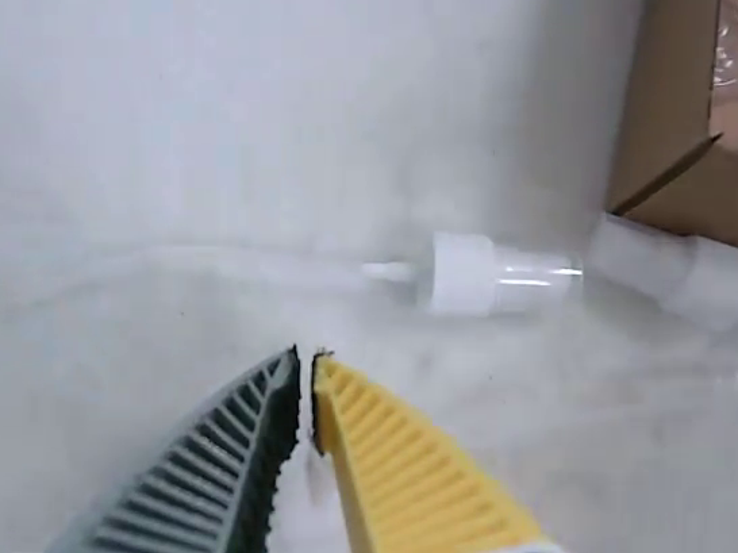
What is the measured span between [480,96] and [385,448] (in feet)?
0.42

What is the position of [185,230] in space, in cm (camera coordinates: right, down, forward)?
(-5.4, -1.4, 17.8)

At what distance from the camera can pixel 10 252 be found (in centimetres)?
17.5

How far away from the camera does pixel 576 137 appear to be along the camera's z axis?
19.1cm

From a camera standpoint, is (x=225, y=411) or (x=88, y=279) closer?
(x=225, y=411)

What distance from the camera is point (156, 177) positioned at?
183 millimetres

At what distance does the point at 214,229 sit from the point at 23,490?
86 millimetres

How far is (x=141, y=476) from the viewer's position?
0.09 metres

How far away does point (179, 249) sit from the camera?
177 mm

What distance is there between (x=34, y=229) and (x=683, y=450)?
193 mm

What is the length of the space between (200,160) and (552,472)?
13.4 centimetres

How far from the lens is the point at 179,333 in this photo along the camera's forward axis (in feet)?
0.56

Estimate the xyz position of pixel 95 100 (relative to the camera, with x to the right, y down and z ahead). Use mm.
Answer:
(-86, -55, 190)

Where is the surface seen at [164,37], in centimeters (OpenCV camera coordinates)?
(-6.7, -7.8, 19.7)

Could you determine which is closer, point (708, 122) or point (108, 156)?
point (708, 122)

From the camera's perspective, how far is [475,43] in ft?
0.65

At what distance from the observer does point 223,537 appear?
0.272 feet

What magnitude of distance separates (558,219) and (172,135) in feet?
0.39

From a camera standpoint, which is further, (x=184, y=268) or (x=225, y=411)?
(x=184, y=268)

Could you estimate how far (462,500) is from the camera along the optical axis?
0.303 feet

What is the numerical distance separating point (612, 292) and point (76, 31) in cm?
18.6
